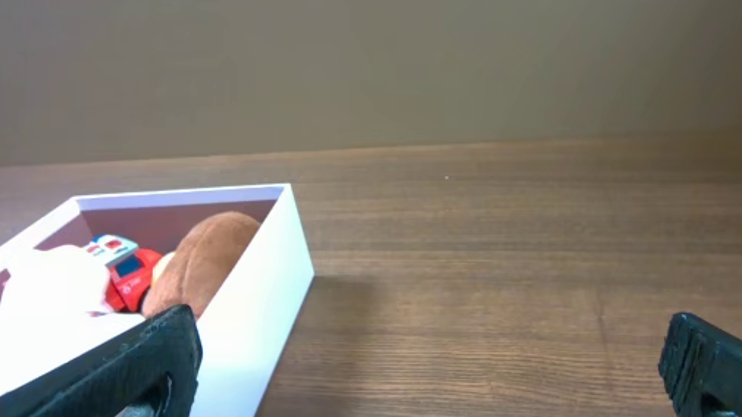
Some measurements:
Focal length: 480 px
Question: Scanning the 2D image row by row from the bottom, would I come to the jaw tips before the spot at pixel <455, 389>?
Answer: No.

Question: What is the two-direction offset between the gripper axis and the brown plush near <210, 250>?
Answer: Go 152 mm left and 116 mm down.

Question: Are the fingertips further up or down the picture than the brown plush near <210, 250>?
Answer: In the picture, the fingertips appear further down.

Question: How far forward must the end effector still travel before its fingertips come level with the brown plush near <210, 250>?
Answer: The brown plush near <210, 250> is 187 mm ahead.

